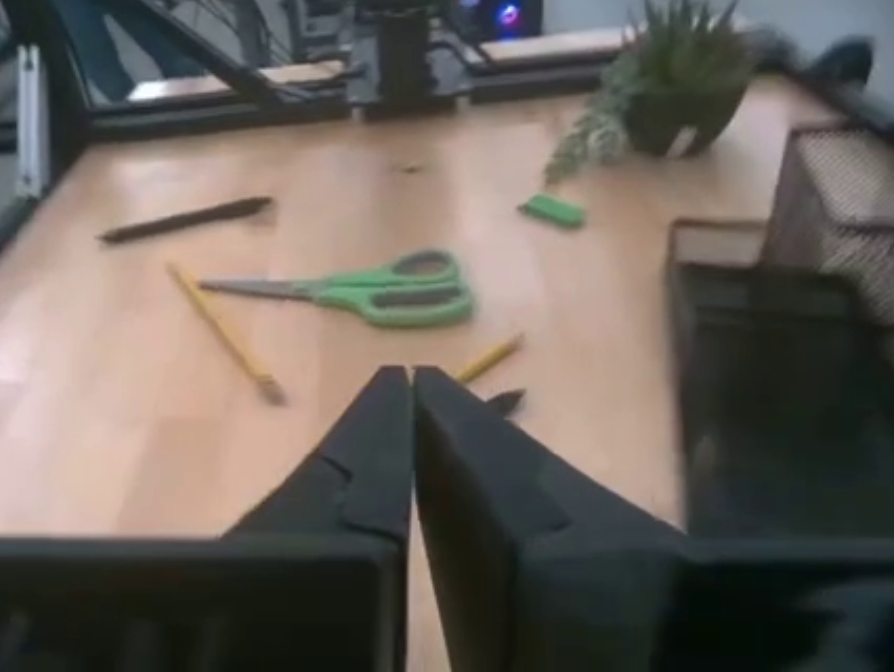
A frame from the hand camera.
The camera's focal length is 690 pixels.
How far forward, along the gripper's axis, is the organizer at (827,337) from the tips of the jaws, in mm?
200
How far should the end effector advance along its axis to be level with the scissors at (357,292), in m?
0.325
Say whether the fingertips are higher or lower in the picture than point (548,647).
higher
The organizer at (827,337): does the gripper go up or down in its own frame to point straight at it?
down
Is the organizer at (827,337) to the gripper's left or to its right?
right
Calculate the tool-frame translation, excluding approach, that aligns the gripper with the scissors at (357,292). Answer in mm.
left 4 and down 102
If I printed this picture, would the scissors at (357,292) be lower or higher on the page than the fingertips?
higher
